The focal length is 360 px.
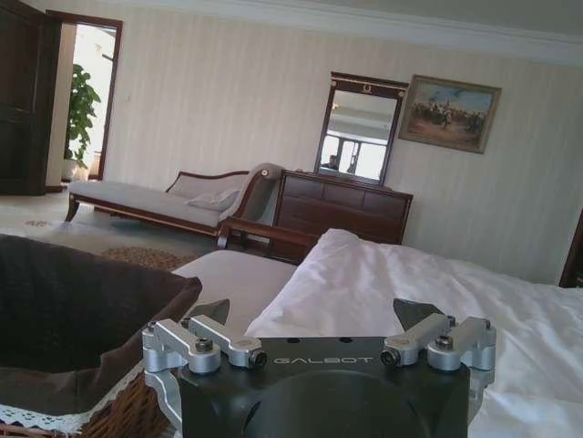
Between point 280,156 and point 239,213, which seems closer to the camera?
point 239,213

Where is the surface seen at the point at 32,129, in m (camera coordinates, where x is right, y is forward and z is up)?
(-2.857, 3.911, 1.036)

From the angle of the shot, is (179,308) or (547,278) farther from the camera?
(547,278)

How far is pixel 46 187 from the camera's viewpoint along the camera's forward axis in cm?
431.5

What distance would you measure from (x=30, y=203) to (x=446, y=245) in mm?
4234

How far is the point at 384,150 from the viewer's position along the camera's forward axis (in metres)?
3.490

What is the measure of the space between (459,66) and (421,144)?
78.5 cm

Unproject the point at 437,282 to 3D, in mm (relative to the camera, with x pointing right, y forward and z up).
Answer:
(433, 1072, -176)

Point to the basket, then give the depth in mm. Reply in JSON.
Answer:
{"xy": [83, 319], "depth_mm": 625}

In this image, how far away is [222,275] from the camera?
1363 millimetres

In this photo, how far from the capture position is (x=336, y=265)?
1.021 metres

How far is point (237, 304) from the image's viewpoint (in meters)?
1.118

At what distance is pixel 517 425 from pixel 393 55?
357.0 centimetres

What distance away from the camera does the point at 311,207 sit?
3208mm

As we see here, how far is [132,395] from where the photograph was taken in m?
0.405

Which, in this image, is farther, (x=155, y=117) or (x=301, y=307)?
(x=155, y=117)

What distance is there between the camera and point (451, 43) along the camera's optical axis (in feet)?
10.888

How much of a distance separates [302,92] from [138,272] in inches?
130.20
